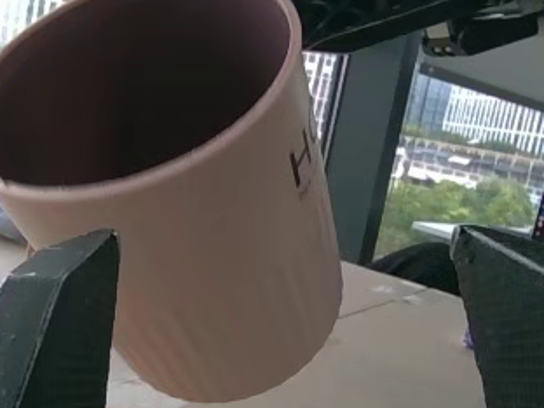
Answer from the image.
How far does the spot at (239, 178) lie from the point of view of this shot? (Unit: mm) 125 mm, roughly.
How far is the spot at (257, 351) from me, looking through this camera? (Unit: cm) Roughly 16.2 cm from the viewpoint.
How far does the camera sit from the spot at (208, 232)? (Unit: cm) Depth: 13.0 cm.
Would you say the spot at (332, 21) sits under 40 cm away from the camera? yes
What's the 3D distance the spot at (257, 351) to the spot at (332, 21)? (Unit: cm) About 10.2 cm apart.
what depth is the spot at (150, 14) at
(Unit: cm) 17.3 cm, roughly.
